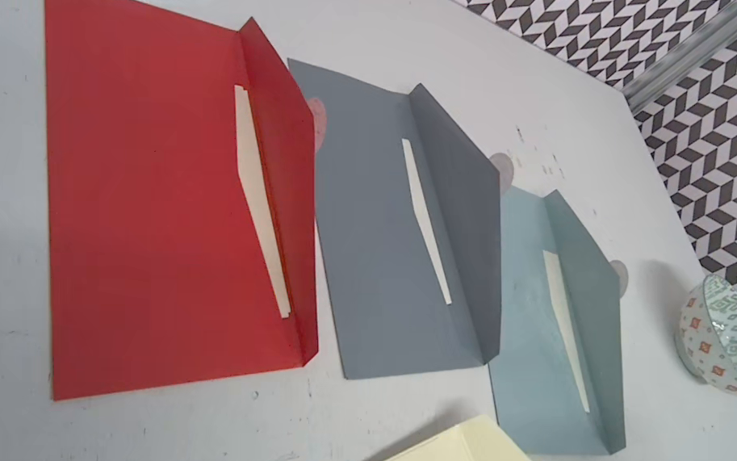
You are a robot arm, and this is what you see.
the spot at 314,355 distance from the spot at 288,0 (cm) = 28.6
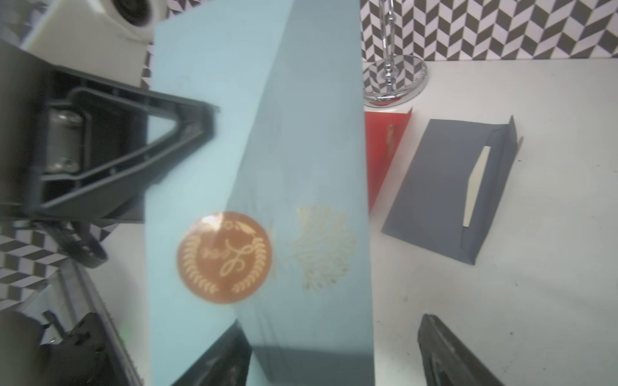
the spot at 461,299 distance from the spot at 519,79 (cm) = 37.3
